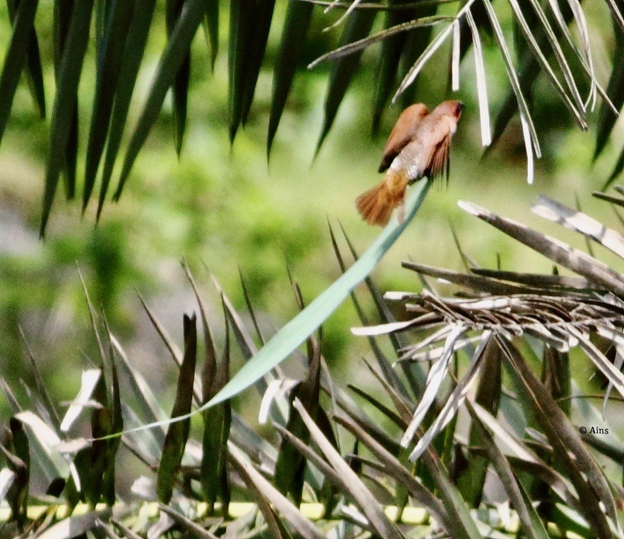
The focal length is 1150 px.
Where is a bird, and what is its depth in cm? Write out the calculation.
Location: (410, 157)
Edges: (367, 221), (451, 100)
Span in pixels = sqrt((451 - 367)^2 + (221 - 100)^2) = 147 px
Physical span ≈ 10.5 cm
Distance = focal length * physical span / span in pixels = 1150 * 10.5 / 147 = 82.1 cm
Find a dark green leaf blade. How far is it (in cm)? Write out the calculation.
Location: (216, 426)
Edges: (189, 274), (212, 513)
Span in pixels = sqrt((212 - 189)^2 + (513 - 274)^2) = 240 px
Physical span ≈ 16.2 cm
Distance = focal length * physical span / span in pixels = 1150 * 16.2 / 240 = 77.6 cm
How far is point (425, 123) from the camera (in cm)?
82.7
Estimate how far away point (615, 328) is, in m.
0.66
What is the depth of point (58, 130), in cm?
85.6
